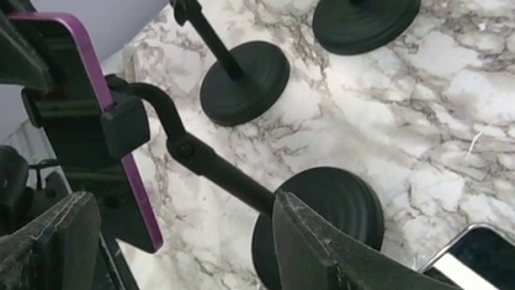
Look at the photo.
> To put the dark stand at pixel <339, 196> dead centre, is aiming the camera a bit more to the right the correct fix?
yes
> Would the dark stand at pixel <339, 196> be cut away before the middle if you cropped the photo bit by bit from its right side?
yes
